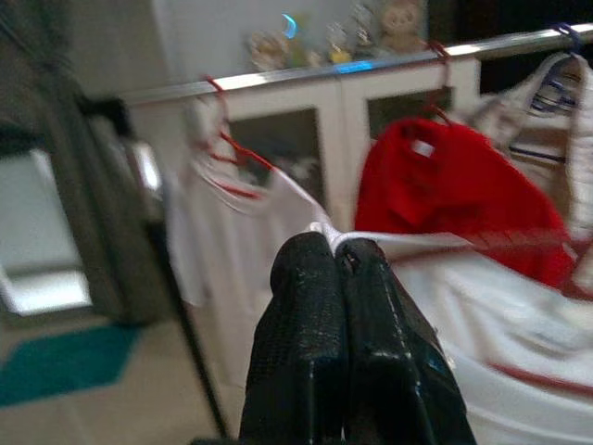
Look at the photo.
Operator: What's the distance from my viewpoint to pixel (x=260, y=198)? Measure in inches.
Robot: 19.9
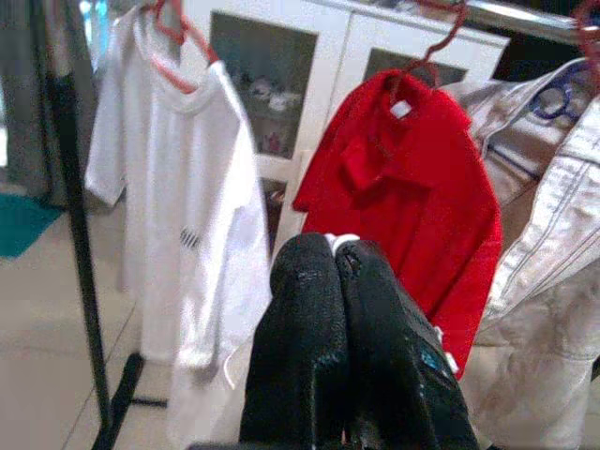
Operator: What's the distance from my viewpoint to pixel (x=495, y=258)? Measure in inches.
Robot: 14.6
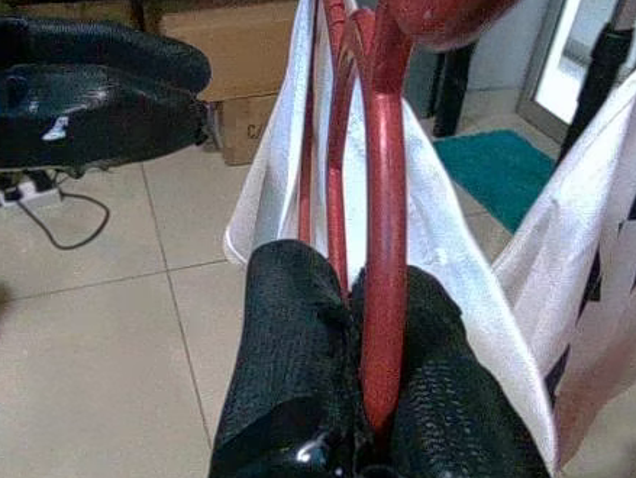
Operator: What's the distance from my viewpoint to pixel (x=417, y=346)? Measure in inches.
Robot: 2.7
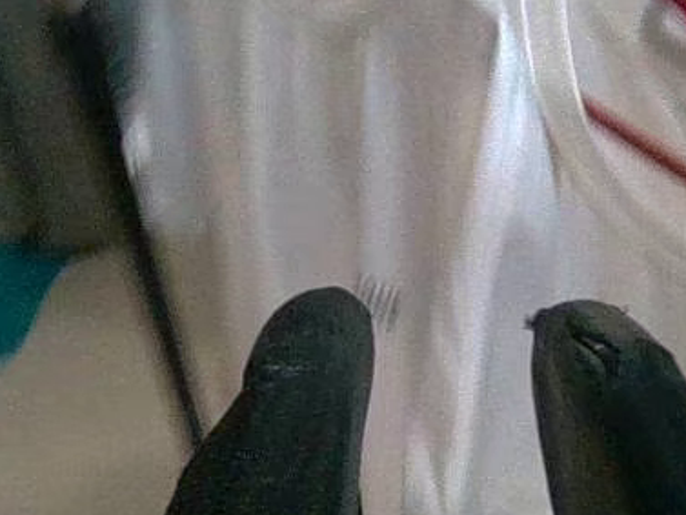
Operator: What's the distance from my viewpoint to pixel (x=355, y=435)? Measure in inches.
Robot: 2.9
